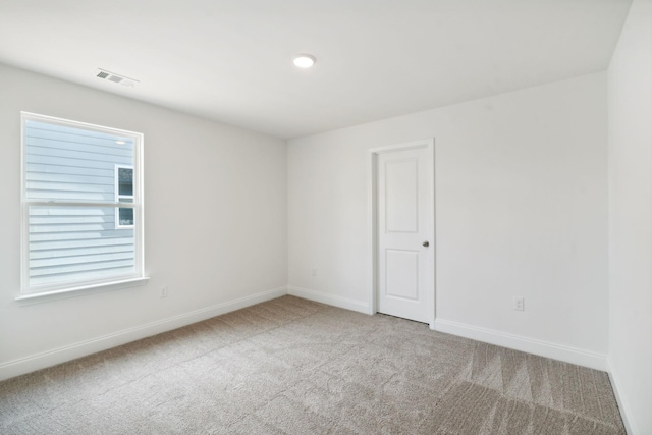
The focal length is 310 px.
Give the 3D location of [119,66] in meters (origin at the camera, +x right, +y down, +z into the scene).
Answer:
(-1.63, -1.19, 2.45)

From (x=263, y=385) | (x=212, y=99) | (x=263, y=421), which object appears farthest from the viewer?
(x=212, y=99)

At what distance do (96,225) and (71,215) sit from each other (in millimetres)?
212

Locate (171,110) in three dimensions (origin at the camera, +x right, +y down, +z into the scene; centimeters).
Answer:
(-172, -119, 346)

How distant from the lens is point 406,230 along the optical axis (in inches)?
147

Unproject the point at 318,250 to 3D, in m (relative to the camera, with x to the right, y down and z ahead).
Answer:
(-0.11, 0.47, 4.53)

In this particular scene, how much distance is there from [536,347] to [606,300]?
0.69m

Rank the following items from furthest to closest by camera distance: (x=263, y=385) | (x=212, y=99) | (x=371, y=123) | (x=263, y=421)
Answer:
(x=371, y=123)
(x=212, y=99)
(x=263, y=385)
(x=263, y=421)

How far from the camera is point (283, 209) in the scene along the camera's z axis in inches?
191

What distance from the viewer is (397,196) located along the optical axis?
3797 millimetres

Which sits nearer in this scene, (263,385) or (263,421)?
(263,421)

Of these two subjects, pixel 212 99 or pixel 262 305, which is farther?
pixel 262 305

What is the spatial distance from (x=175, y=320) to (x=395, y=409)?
2.60m

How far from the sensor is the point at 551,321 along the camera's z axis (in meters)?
2.74

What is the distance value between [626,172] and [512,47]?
110cm

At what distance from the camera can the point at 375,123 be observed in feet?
12.8

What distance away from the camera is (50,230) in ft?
8.83

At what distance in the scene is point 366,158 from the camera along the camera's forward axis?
3.99m

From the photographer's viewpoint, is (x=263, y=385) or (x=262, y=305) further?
(x=262, y=305)

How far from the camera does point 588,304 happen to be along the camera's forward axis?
2592 millimetres

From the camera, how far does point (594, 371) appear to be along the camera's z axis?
251 cm

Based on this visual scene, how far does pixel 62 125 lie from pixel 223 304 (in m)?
2.50

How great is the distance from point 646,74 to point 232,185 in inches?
150
